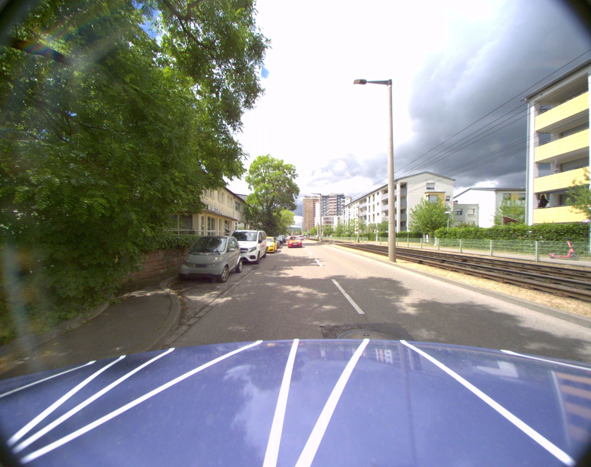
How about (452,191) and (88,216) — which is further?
(452,191)

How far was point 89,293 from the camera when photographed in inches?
128

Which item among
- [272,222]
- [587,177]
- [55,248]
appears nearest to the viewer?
[55,248]

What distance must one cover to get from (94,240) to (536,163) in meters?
29.3

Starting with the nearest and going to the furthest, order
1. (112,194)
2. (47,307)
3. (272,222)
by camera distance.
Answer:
1. (112,194)
2. (47,307)
3. (272,222)

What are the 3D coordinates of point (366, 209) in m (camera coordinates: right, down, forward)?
(22.30, -8.33, 66.41)

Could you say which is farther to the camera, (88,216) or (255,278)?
(255,278)

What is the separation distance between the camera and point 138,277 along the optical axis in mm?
4380

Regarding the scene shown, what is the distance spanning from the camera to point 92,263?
124 inches

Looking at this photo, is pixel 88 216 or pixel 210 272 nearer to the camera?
pixel 88 216

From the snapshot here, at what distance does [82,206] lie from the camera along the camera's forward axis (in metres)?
2.32

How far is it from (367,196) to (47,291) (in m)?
66.2

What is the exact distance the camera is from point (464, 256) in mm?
15657

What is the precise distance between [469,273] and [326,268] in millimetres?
6397

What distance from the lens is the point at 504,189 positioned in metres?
43.3

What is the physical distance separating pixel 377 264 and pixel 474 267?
5.14 m

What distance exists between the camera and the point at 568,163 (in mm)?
17706

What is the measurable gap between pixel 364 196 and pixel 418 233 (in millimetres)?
28285

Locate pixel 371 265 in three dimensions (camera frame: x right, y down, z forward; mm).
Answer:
(3798, 1535, 10552)

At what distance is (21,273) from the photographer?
2766 millimetres

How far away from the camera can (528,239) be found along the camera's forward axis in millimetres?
16169

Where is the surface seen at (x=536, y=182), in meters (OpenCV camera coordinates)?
(21.13, -4.64, 18.29)

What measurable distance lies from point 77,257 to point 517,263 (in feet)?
60.6
